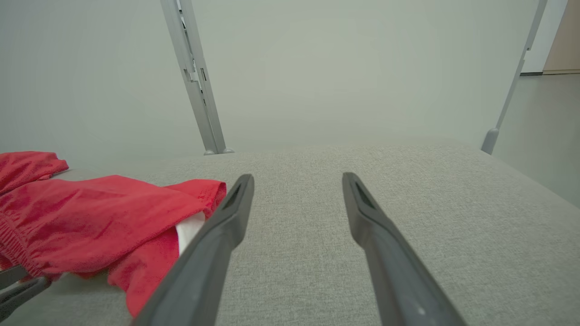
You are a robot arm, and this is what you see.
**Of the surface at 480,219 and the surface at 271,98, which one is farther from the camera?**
surface at 271,98

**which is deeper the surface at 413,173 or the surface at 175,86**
surface at 175,86

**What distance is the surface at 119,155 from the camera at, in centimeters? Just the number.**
77.9

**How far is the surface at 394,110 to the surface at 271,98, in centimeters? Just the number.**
40.2

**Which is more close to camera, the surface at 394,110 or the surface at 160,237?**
surface at 160,237

